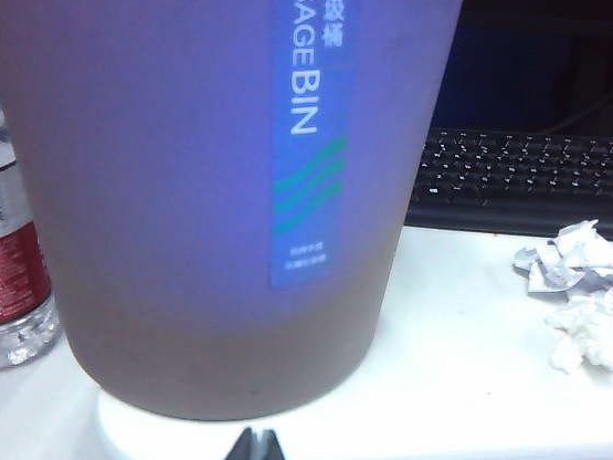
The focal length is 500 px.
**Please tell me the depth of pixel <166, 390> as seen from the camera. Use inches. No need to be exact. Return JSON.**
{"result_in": 8}

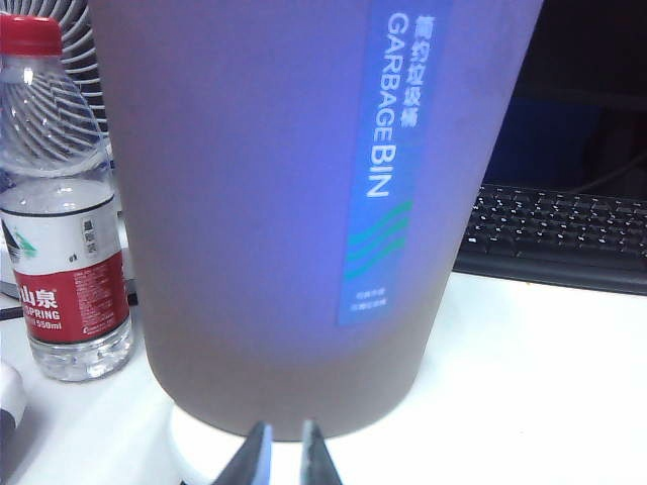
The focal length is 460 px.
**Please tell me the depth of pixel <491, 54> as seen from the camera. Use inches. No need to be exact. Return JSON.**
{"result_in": 6}

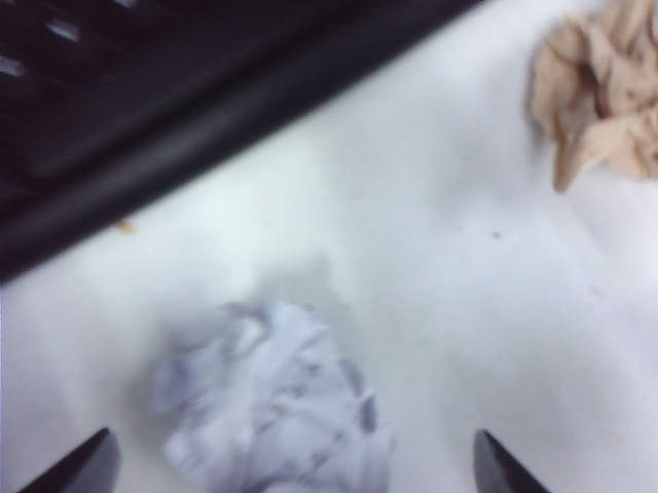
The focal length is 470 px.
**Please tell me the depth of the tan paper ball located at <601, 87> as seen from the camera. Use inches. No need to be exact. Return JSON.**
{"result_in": 5}

